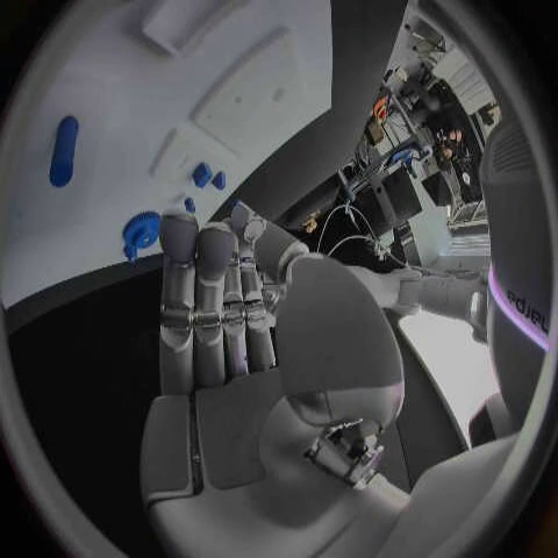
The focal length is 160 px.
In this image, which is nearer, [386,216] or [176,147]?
[176,147]

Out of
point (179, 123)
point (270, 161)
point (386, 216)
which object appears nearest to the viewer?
point (179, 123)

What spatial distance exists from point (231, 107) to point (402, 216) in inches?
48.24

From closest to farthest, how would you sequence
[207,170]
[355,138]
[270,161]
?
[207,170]
[270,161]
[355,138]

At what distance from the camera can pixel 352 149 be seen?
1.370 feet

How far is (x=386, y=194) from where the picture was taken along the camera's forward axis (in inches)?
34.59

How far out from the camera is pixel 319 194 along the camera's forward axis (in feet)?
4.223

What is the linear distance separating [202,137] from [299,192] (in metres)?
0.469

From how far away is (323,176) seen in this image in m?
0.525

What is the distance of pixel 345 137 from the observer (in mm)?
321

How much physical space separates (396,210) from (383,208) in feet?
0.351

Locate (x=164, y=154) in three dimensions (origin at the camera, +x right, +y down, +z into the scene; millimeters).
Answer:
(-112, -101, 116)

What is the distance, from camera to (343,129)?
10.97 inches

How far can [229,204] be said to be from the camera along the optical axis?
0.313m

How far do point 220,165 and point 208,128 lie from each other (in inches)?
2.52

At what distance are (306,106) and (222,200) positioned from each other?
0.196m

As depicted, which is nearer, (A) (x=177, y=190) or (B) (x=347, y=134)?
(A) (x=177, y=190)

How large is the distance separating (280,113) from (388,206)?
1.106 meters

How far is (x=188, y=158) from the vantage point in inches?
5.63

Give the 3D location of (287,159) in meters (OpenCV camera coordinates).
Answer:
(0.029, -0.200, 0.295)

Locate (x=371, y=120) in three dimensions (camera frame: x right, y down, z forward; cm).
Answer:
(67.9, -88.2, 75.2)

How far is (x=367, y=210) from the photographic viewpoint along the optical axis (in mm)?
1046
